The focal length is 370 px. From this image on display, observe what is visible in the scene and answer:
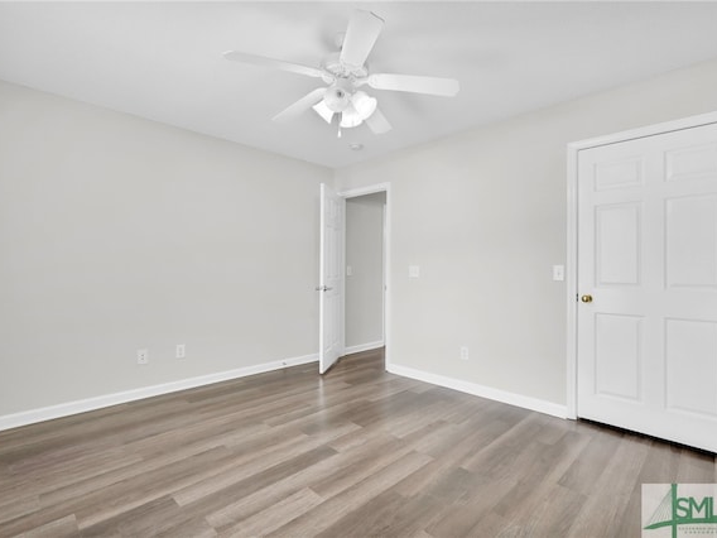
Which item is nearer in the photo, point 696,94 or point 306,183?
point 696,94

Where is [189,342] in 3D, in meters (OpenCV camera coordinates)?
(-1.63, 0.72, 3.67)

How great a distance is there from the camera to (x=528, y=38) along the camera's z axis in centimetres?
211

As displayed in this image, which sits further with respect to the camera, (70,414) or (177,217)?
(177,217)

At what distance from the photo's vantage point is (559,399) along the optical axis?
290cm

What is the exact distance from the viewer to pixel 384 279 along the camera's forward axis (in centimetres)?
577

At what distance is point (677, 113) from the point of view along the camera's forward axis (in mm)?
2405

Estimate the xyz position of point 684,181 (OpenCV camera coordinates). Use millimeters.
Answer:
(2127, -570, 2373)

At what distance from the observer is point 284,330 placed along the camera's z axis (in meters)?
4.41

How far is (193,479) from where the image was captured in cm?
208

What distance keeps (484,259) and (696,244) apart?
1.46 metres

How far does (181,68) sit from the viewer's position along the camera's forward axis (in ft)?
8.28

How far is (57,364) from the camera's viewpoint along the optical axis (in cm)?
295

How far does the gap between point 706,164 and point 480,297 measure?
1800mm

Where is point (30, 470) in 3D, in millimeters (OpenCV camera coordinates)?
(-1883, 1161, 2194)

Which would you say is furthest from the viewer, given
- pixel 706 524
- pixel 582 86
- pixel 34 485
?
pixel 582 86

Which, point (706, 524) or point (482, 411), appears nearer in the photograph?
point (706, 524)

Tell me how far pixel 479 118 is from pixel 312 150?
6.07ft

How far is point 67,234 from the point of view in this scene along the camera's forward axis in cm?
300

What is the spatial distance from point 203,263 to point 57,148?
1.44 meters

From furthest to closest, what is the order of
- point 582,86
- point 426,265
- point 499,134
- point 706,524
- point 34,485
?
1. point 426,265
2. point 499,134
3. point 582,86
4. point 34,485
5. point 706,524

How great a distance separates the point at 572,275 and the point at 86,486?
340 cm

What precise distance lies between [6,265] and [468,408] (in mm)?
3668
